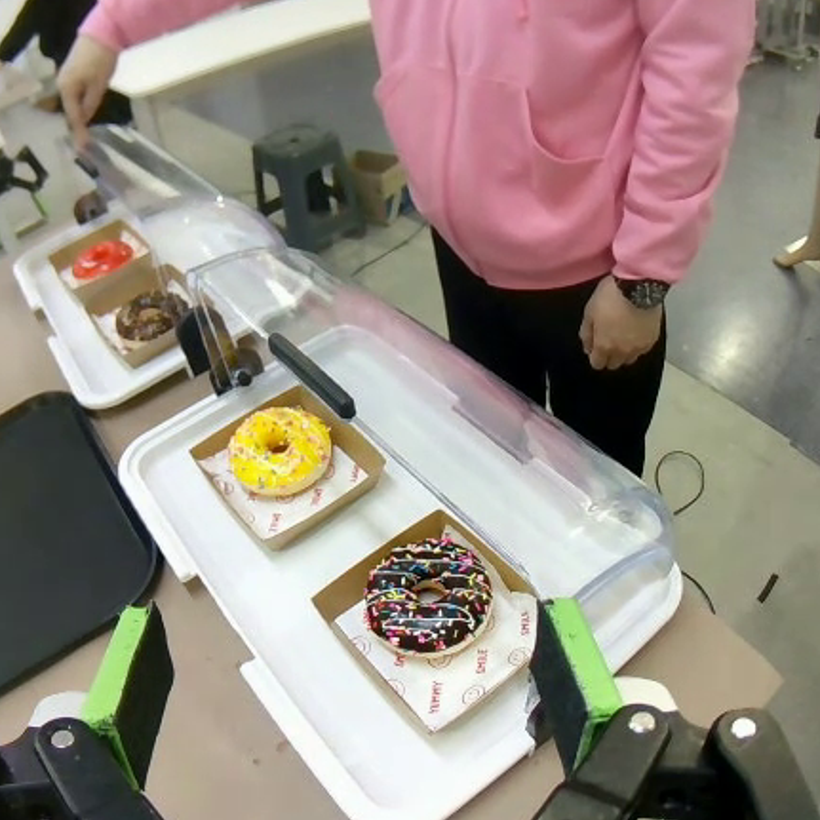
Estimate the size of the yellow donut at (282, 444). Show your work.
Real size: about 9.1 cm
Opposite edges: (229, 451), (330, 451)
Size in the image = 330 - 229 = 101 px
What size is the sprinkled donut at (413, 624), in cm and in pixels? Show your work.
Real size: about 9.3 cm
Opposite edges: (386, 642), (473, 554)
Size in the image = sqrt((473 - 386)^2 + (642 - 554)^2) = 124 px
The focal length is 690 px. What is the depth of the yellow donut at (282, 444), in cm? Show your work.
Depth = focal length * real size / size in the image = 690 * 9.1 / 101 = 62.2 cm
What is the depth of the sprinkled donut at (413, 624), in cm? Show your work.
Depth = focal length * real size / size in the image = 690 * 9.3 / 124 = 51.8 cm
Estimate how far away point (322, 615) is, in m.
0.52
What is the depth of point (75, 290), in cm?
89.1
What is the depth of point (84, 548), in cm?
63.5
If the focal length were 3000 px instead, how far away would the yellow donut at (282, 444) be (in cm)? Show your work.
Depth = focal length * real size / size in the image = 3000 * 9.1 / 101 = 270.3 cm
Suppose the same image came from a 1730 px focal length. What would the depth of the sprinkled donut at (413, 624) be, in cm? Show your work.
Depth = focal length * real size / size in the image = 1730 * 9.3 / 124 = 129.8 cm
